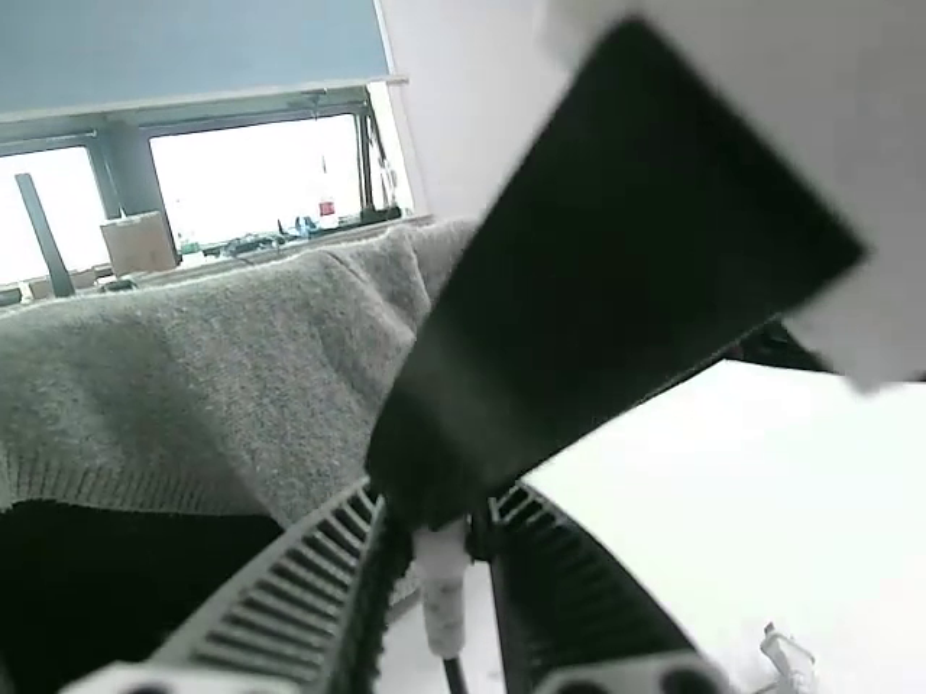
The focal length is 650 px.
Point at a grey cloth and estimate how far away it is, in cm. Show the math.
Pixel: (226, 393)
Edge pixels: (217, 277), (268, 511)
Size in pixels = √((268 - 217)² + (511 - 277)²) = 239 px
Real size ≈ 14.2 cm
Distance from the camera = focal length · real size / size in pixels = 650 · 14.2 / 239 = 38.6 cm
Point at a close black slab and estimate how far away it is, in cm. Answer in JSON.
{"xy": [596, 326], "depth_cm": 6.9}
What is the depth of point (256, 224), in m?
2.884
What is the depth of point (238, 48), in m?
2.652
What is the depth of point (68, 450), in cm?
36.8
